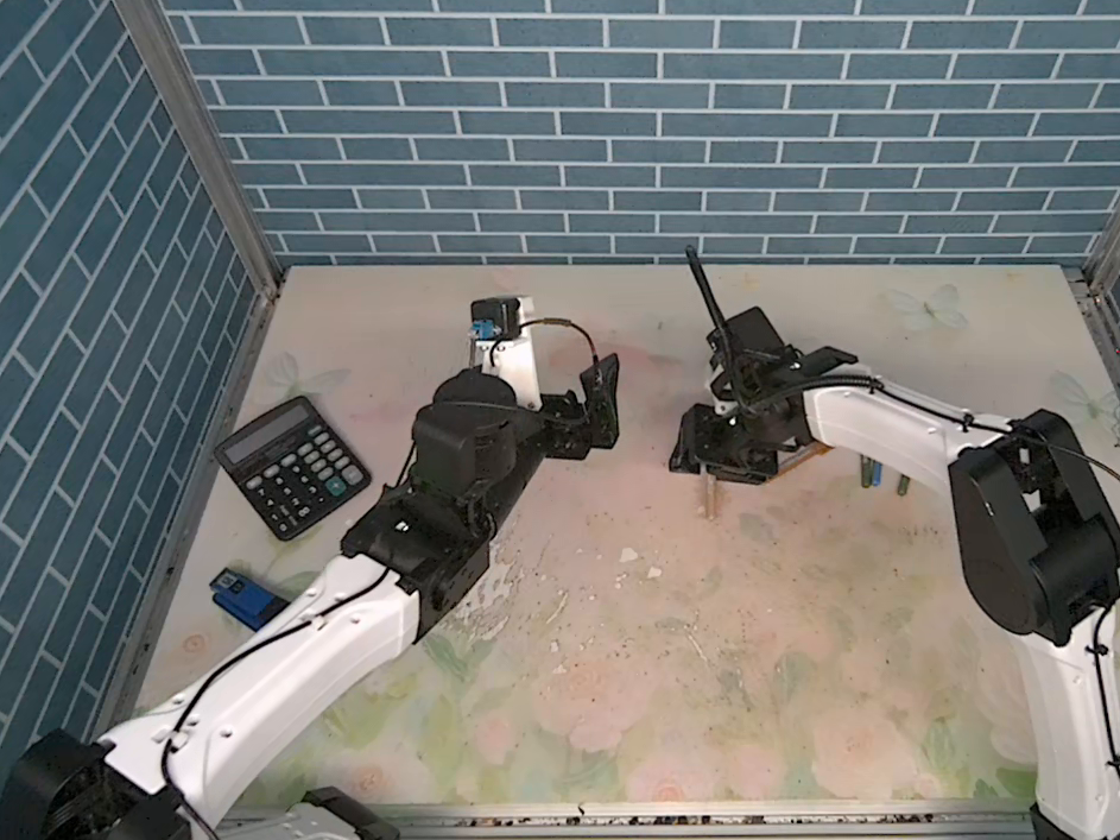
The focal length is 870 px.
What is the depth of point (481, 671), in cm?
88.1
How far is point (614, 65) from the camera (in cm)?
101.5
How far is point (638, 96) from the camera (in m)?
1.053
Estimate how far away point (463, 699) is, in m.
0.864
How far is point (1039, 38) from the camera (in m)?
1.000
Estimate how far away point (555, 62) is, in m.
1.018
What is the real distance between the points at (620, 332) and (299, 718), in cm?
73.6
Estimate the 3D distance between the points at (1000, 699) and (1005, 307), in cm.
56.3
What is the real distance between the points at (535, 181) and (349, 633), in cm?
74.5
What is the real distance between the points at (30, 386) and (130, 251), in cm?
21.2
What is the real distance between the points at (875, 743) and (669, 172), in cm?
70.5
